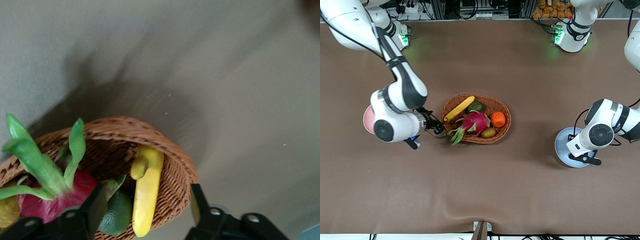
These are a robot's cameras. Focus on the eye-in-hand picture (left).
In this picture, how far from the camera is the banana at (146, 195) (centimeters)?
27.5 centimeters.
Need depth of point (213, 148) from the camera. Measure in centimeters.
32.7 centimeters.
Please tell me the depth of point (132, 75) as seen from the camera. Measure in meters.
0.235 meters.
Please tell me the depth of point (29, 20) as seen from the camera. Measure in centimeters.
18.8 centimeters.
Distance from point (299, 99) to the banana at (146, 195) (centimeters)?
27.2 centimeters.
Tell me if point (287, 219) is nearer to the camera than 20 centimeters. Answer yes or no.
No.
